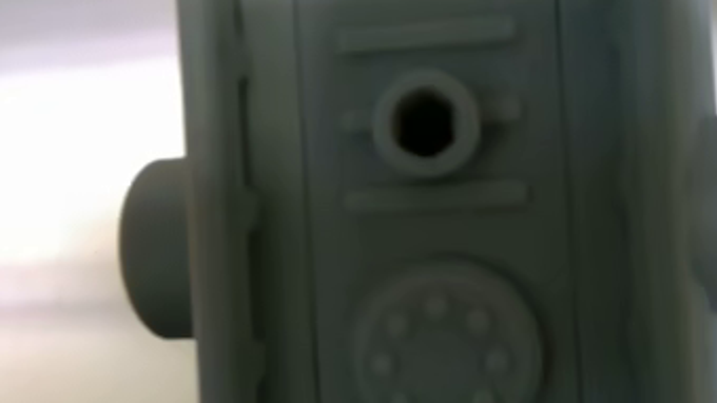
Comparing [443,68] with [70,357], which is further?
[70,357]

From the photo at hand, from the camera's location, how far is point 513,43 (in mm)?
64

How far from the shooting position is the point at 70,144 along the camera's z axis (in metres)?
0.184

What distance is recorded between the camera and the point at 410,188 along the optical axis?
0.213 feet

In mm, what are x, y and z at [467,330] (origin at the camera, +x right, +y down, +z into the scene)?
(10, 12, 61)

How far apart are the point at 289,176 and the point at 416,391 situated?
0.078 ft

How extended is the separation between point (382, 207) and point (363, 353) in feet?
0.045

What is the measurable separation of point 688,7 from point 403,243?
35 millimetres

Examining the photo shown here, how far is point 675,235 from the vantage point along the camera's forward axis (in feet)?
0.193

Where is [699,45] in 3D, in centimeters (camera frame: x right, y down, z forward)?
(3.3, -1.5, 6.2)

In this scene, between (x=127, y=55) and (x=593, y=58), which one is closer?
(x=593, y=58)

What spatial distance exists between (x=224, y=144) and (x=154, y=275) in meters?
0.016

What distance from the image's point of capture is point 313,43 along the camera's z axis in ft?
0.225

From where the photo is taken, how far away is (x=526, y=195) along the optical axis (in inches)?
2.45

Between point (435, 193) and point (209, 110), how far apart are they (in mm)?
23

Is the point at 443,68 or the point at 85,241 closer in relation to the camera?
the point at 443,68

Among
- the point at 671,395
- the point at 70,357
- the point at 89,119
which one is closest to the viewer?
the point at 671,395

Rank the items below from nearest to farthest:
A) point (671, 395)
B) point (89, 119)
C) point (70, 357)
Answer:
point (671, 395) < point (70, 357) < point (89, 119)

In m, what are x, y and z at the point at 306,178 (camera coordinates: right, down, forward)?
(-0.005, -0.002, 0.068)

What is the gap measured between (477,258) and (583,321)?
1.2cm

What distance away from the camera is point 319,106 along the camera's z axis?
0.068 m

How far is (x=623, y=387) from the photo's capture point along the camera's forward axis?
0.197 feet

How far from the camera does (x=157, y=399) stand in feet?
0.461
